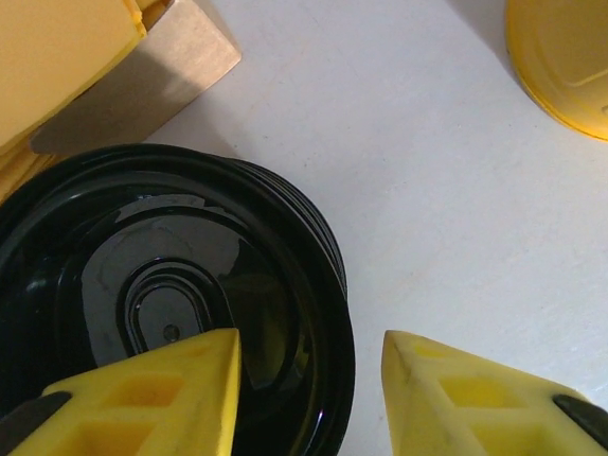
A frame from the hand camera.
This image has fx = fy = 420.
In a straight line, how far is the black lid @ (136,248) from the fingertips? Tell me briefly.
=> The black lid @ (136,248) sits 2.0 in from the gripper's fingertips.
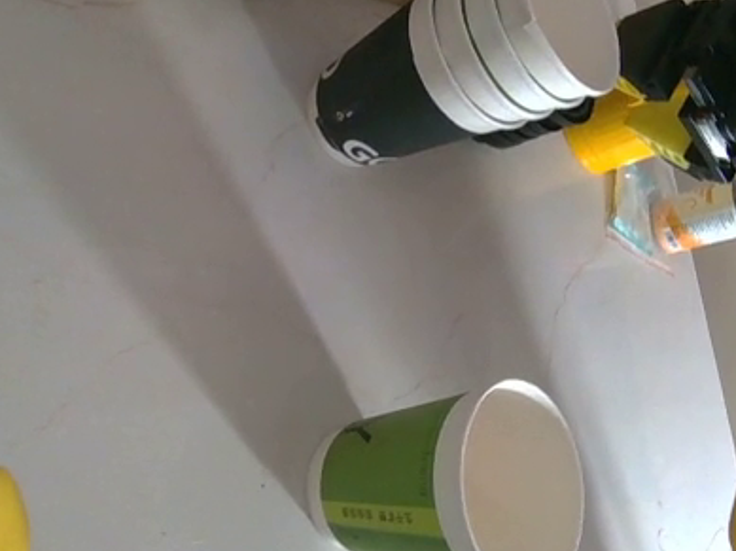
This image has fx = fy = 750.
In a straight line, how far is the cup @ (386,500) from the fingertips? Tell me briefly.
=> The cup @ (386,500) sits 9.4 in from the gripper's fingertips.
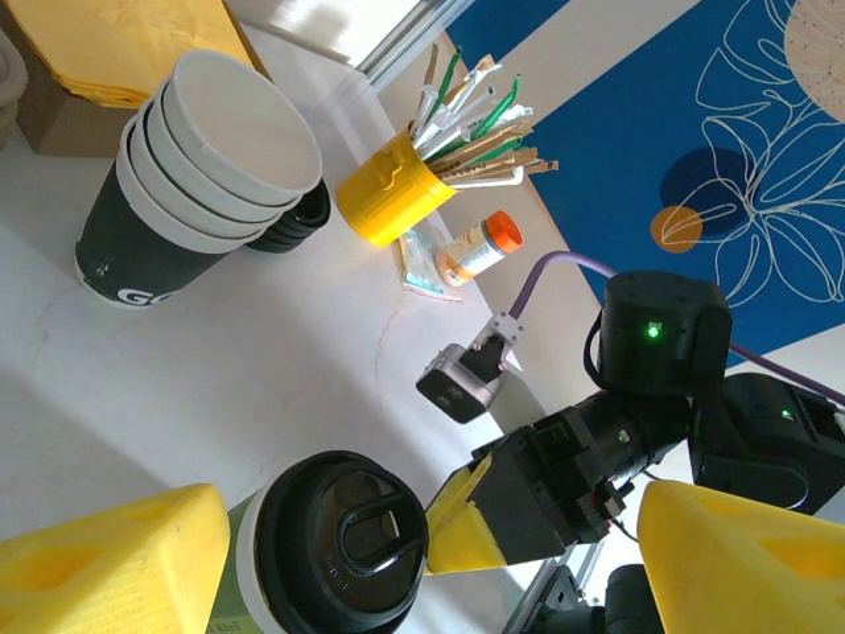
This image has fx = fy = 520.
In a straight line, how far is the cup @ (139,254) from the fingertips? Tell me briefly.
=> The cup @ (139,254) sits 10.3 in from the gripper's fingertips.
